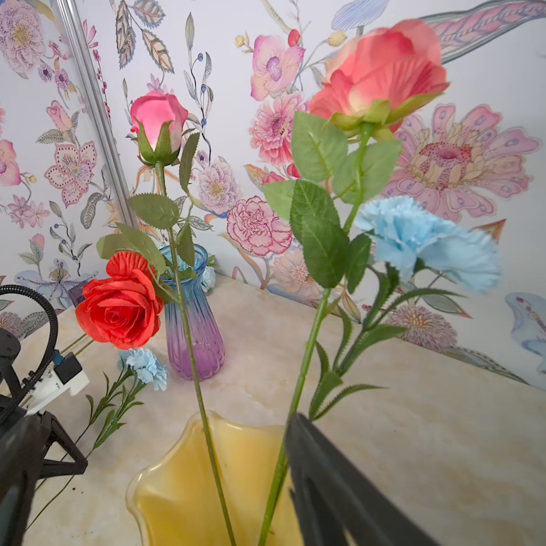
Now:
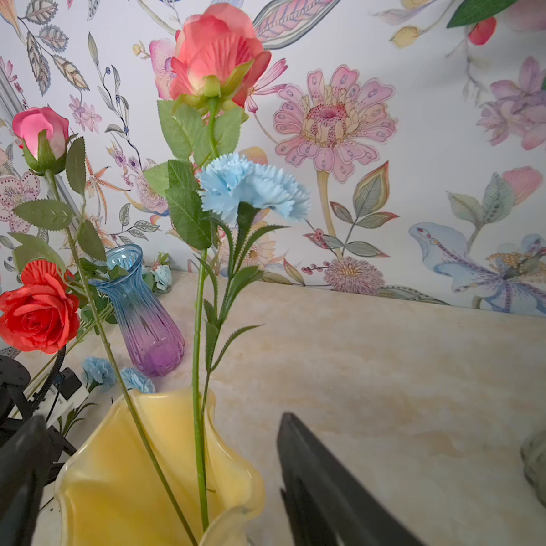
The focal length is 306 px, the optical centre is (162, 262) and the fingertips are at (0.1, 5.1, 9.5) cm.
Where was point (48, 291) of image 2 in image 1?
[139, 289]
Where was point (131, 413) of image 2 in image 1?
[204, 435]
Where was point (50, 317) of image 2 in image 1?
[134, 315]
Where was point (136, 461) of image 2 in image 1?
[201, 486]
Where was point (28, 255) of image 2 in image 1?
[119, 244]
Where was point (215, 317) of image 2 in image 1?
[330, 364]
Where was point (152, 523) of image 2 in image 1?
out of view
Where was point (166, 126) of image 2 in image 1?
[297, 141]
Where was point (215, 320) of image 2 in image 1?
[330, 368]
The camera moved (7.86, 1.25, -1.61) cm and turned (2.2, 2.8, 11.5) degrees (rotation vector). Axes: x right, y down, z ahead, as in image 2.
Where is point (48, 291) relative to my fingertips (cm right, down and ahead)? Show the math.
Match in image 1: (139, 289)
Lens distortion: small
With the camera's turn undone = (139, 289) rotated by (-2.2, -2.8, -11.5) degrees = (131, 307)
Shift in x = 131 - 48 = 83 px
Pixels from centre = 131 - 162 = -31 px
Depth = (focal length * move right - pixels from centre * move ahead) / shift = (306 * 7.86 - (-31) * (-1.61)) / 83 = (2405.16 - 49.91) / 83 = 2355.25 / 83 = 28.4 cm
Right of the camera ≈ -10.6 cm
Down from the camera ≈ 2.5 cm
From the fingertips = (right, down, depth) - fingertips = (-10.6, 2.5, 28.4) - (0.1, 5.1, 9.5) = (-10.7, -2.6, 18.9) cm
Between the fingers? no
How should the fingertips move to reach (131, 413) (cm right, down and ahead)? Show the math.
Match in image 1: (204, 435)
Lens distortion: small
With the camera's turn undone = (204, 435) rotated by (-2.2, -2.8, -11.5) degrees = (225, 439)
Shift in x = 225 - 131 = 94 px
Pixels from centre = 225 - 162 = 63 px
Depth = (focal length * move right - pixels from centre * move ahead) / shift = (306 * 7.86 - 63 * (-1.61)) / 94 = (2405.16 - (-101.43)) / 94 = 2506.59 / 94 = 26.7 cm
Right of the camera ≈ -2.7 cm
Down from the camera ≈ 12.3 cm
From the fingertips = (right, down, depth) - fingertips = (-2.7, 12.3, 26.7) - (0.1, 5.1, 9.5) = (-2.8, 7.2, 17.2) cm
Between the fingers? no
